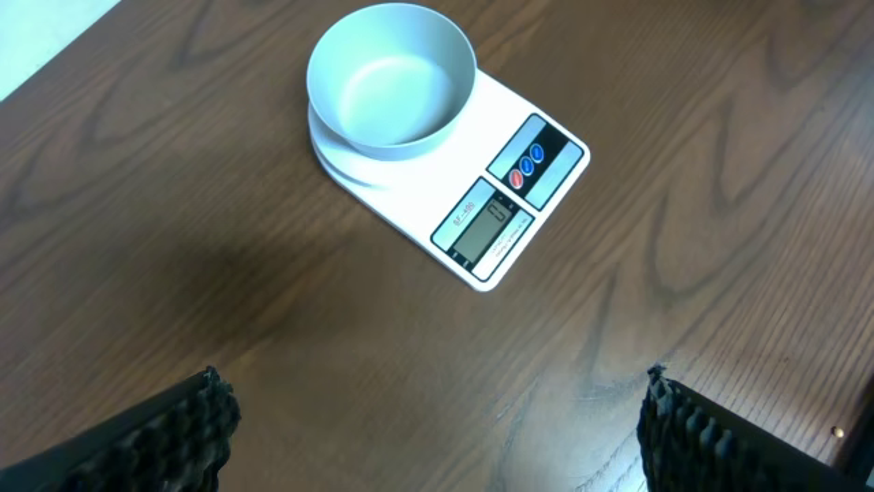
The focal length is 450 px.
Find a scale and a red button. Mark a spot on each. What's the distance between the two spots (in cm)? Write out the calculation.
Scale: at (469, 197), depth: about 34.7 cm
Red button: at (516, 179), depth: about 35.4 cm
Gap in the image plane: about 4.1 cm
Depth gap = 35.4 - 34.7 = 0.7 cm
Distance = sqrt(gap in the image plane^2 + depth gap^2) = sqrt(4.1^2 + 0.7^2) = 4.2 cm
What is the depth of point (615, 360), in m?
0.330
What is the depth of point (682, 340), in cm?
33.2
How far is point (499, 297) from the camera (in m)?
0.345
